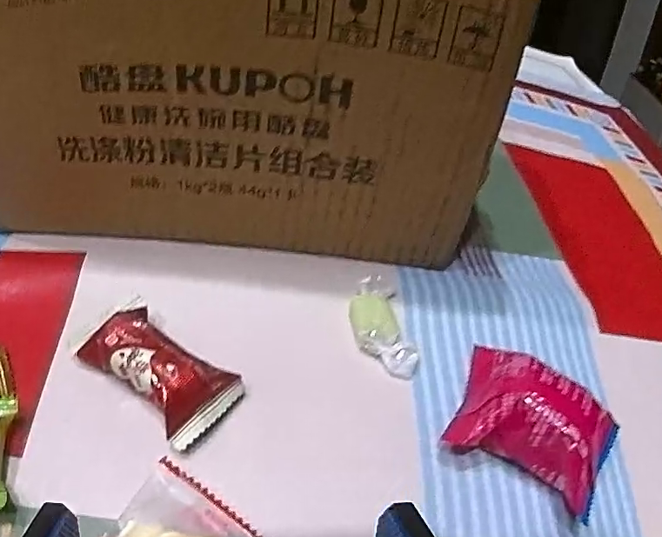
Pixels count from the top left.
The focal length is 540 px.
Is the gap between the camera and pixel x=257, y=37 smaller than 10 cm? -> No.
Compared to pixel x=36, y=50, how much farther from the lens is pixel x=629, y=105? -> ~195.8 cm.
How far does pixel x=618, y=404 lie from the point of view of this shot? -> ~22.2 cm.
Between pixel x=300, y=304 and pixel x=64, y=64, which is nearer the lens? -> Pixel x=64, y=64.
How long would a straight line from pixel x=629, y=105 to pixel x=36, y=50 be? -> ~256.6 cm.
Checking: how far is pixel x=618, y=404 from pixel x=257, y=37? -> ~21.7 cm.
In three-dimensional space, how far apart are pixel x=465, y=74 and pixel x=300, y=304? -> ~11.8 cm.
